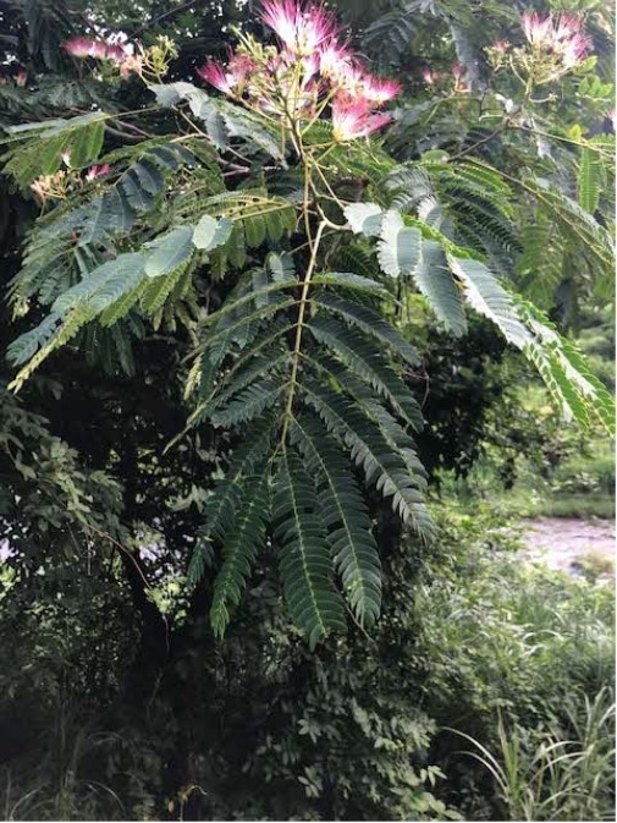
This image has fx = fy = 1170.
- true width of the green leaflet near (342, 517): 1.0 in
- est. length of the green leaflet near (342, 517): 4.9 in
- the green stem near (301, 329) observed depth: 28.2 in
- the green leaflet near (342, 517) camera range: 26.6 in
